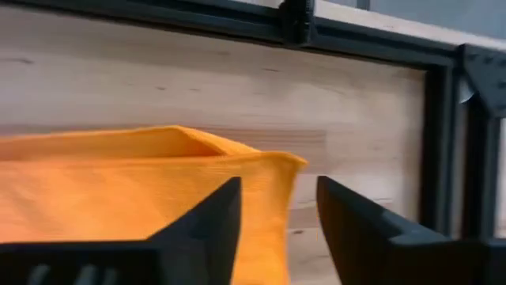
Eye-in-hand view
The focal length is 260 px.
Along the gripper's pointing direction, how far is the fingertip plane from the orange towel at (99, 185)?
(a) 0.051 m
(b) 0.182 m
(c) 0.096 m
(d) 0.027 m
Answer: a
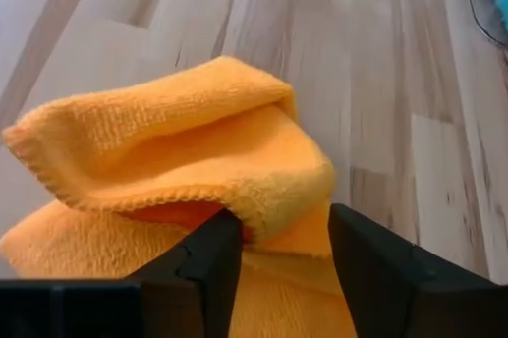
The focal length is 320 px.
Along the gripper's pointing direction, how far is the fingertip plane from the towel at (183, 145)?
(a) 0.002 m
(b) 0.004 m
(c) 0.021 m
(d) 0.009 m
Answer: c
